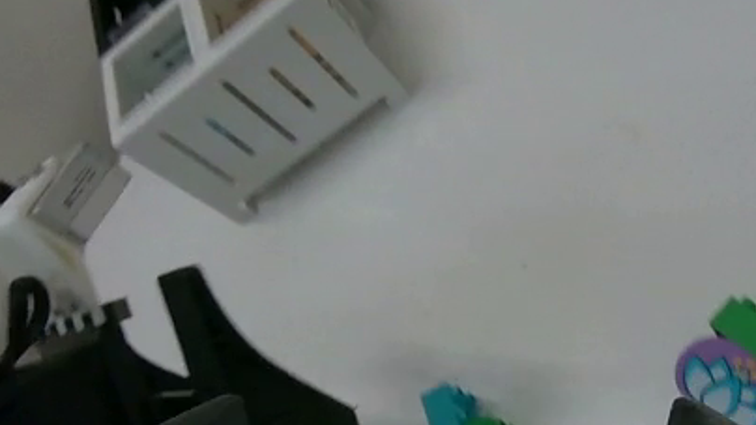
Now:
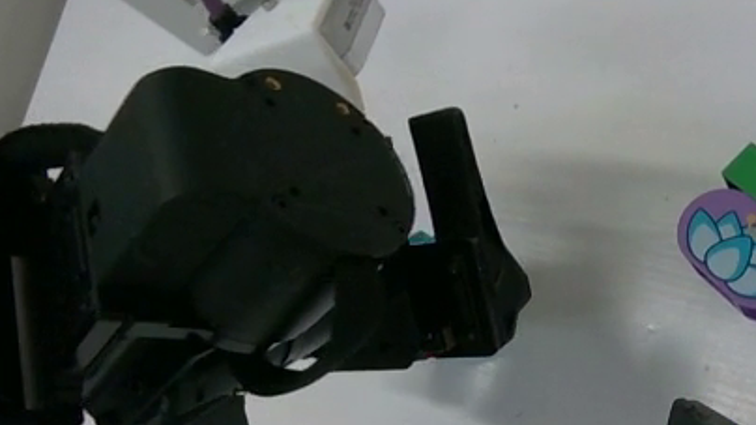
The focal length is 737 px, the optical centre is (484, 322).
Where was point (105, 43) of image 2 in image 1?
[148, 215]
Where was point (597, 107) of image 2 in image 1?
[596, 266]
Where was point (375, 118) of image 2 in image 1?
[398, 279]
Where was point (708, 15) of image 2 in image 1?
[685, 187]
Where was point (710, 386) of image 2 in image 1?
out of view
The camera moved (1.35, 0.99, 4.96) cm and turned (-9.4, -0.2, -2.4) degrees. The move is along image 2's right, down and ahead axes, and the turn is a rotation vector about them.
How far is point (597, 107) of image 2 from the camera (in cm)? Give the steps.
In image 1: (596, 266)
Lens distortion: small
Corrected for the turn = (596, 266) rotated by (9.4, 0.2, 2.4) degrees = (606, 147)
Shift in y = 147 - 107 = 40 px
Pixels from centre = 147 - 322 = -175 px
Depth = (focal length * move down - pixels from centre * move ahead) / shift = (737 * 0.99 - (-175) * 4.96) / 40 = (729.63 - (-868)) / 40 = 1597.63 / 40 = 39.9 cm
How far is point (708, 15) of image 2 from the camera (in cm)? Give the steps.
In image 1: (685, 187)
Lens distortion: small
Corrected for the turn = (685, 187) rotated by (9.4, 0.2, 2.4) degrees = (705, 66)
Shift in y = 66 - 15 = 51 px
Pixels from centre = 66 - 322 = -256 px
Depth = (focal length * move down - pixels from centre * move ahead) / shift = (737 * 0.99 - (-256) * 4.96) / 51 = (729.63 - (-1269.76)) / 51 = 1999.39 / 51 = 39.2 cm
